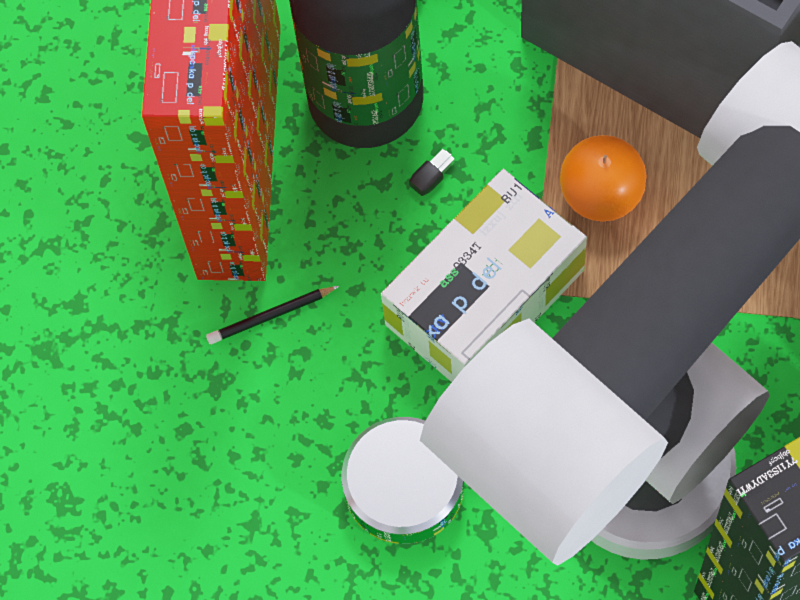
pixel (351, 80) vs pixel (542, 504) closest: Pixel (542, 504).
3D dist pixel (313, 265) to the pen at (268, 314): 5 centimeters.
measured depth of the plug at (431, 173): 174 centimeters.
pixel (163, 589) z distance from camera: 165 centimeters.
